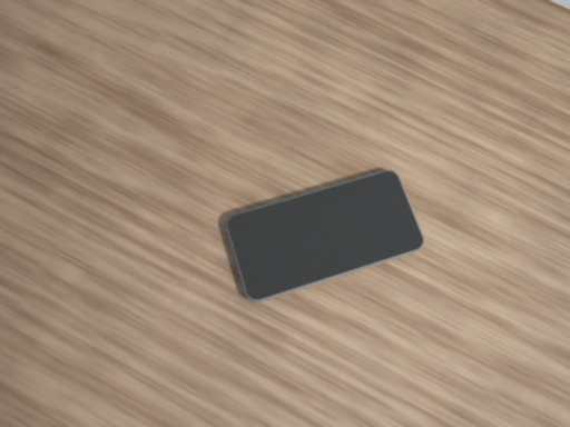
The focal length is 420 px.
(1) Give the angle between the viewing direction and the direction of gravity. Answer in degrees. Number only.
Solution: 15
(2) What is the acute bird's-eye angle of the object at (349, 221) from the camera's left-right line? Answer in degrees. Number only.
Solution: 18
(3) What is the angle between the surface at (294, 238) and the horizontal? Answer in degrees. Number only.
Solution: 0
